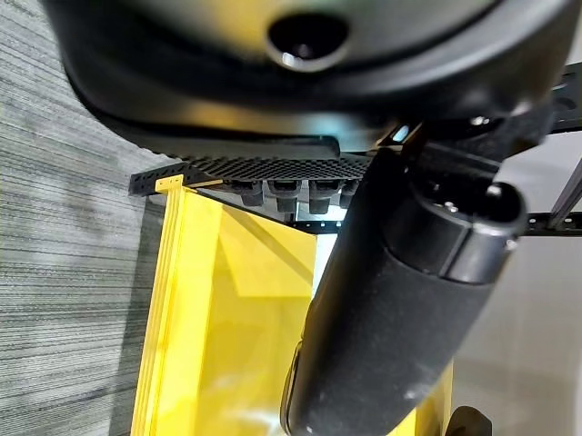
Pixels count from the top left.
(1) Seen from the camera, which is farther off, the spot at pixel [392, 262] or the spot at pixel [32, 60]?
A) the spot at pixel [32, 60] B) the spot at pixel [392, 262]
Solution: A) the spot at pixel [32, 60]
(2) Seen from the camera, which is farther off, the spot at pixel [115, 363] or the spot at pixel [444, 303]?
A) the spot at pixel [115, 363] B) the spot at pixel [444, 303]
Solution: A) the spot at pixel [115, 363]
(3) Seen from the camera, which is farther off, the spot at pixel [464, 102] or the spot at pixel [347, 342]?
A) the spot at pixel [464, 102] B) the spot at pixel [347, 342]
Solution: B) the spot at pixel [347, 342]
(4) Check: the spot at pixel [455, 160] nearer than 40 millimeters to camera?
A) Yes B) No
Solution: B) No
(5) What's the 3D distance the spot at pixel [32, 60] to the spot at pixel [392, 262]?
A) 156 millimeters B) 708 millimeters C) 73 millimeters D) 332 millimeters
Solution: B) 708 millimeters
(6) Distance of the spot at pixel [464, 102] relative to the spot at pixel [455, 160] in millimetres?
Solution: 13 millimeters
